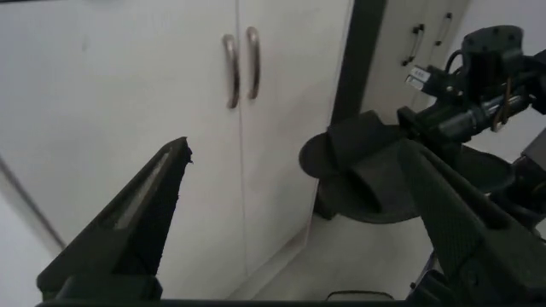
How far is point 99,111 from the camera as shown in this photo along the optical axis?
200 mm

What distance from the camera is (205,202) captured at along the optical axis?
340 mm

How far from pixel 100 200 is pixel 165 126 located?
0.082 m

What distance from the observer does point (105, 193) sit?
8.96 inches

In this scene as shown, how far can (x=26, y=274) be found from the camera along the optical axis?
20.2cm

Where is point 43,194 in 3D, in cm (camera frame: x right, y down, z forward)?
(-16.0, 2.5, 19.0)

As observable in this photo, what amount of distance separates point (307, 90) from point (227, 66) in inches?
6.92

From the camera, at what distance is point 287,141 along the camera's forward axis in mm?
433

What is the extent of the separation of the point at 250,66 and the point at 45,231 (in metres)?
0.235

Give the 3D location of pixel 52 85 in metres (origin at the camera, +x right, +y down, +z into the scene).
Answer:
(-0.138, -0.045, 0.171)

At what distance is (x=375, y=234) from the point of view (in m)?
0.919

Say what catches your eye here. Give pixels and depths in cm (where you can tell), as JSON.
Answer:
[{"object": "black slippers", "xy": [367, 170]}, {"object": "handles", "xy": [255, 65], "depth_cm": 30.1}]

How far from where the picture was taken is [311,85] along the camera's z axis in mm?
431

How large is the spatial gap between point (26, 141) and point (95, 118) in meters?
0.043

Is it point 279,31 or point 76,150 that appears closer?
point 76,150

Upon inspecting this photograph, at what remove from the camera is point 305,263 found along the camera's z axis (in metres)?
0.802

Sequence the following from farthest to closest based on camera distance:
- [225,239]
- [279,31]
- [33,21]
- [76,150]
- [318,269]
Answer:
[318,269]
[225,239]
[279,31]
[76,150]
[33,21]

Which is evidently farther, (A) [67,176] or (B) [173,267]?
(B) [173,267]
